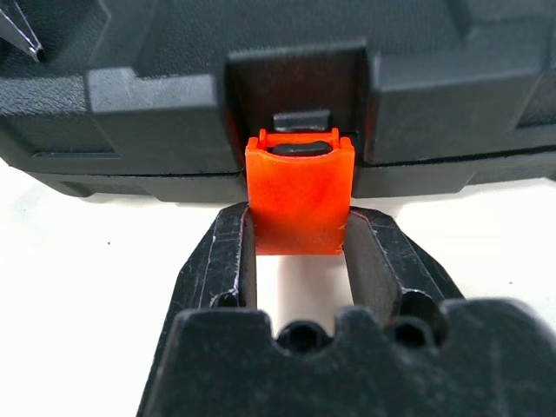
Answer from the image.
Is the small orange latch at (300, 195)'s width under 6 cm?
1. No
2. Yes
2. Yes

